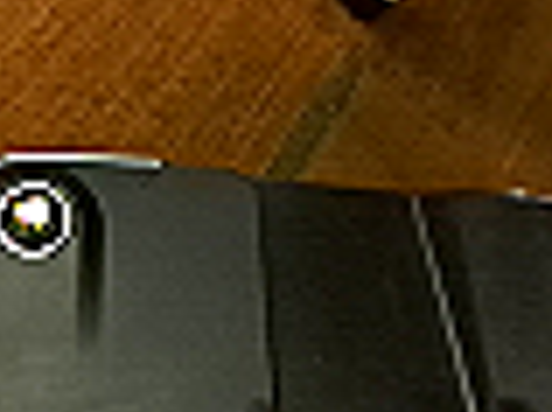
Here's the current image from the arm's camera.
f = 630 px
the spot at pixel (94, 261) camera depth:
42.6cm
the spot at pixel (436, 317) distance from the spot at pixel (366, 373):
9.0cm
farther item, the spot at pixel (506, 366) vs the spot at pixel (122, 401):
the spot at pixel (506, 366)
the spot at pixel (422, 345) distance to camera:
54.5cm
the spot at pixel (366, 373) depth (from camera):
51.4cm
